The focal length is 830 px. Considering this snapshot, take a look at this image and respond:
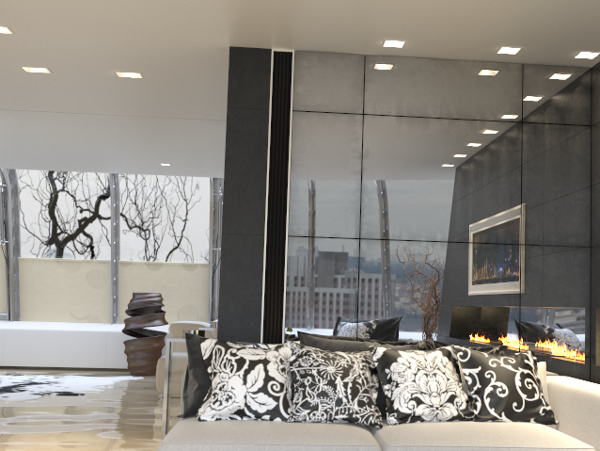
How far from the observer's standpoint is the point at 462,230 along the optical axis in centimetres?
580

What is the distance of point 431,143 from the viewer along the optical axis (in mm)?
5852

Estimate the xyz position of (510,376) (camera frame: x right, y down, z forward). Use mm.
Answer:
(1295, 928, 5060)

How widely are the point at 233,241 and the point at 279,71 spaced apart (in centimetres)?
124

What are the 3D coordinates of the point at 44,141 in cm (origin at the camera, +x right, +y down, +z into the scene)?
(-293, -96, 983)

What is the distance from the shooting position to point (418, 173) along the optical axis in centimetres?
583

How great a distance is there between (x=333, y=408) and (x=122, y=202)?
9.20 meters

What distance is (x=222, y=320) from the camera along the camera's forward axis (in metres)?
5.69

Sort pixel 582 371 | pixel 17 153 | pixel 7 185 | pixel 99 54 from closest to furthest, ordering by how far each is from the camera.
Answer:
pixel 582 371 < pixel 99 54 < pixel 17 153 < pixel 7 185

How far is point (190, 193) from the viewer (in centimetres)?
1333

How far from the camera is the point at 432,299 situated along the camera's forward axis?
5748 millimetres

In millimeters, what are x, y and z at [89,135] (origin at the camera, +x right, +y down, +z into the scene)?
(-2292, -987, 9313)

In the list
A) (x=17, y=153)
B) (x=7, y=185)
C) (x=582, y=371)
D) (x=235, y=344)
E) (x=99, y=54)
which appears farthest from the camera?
(x=7, y=185)

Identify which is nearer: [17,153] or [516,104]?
[516,104]

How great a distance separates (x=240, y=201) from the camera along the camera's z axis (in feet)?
18.9

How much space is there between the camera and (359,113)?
5854mm

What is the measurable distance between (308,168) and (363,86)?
70cm

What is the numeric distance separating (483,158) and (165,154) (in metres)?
5.42

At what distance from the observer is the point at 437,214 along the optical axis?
19.1 feet

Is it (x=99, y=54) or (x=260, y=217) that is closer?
(x=260, y=217)

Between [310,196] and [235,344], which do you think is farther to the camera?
[310,196]

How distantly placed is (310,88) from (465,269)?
1.67 metres

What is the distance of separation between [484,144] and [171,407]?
9.31ft
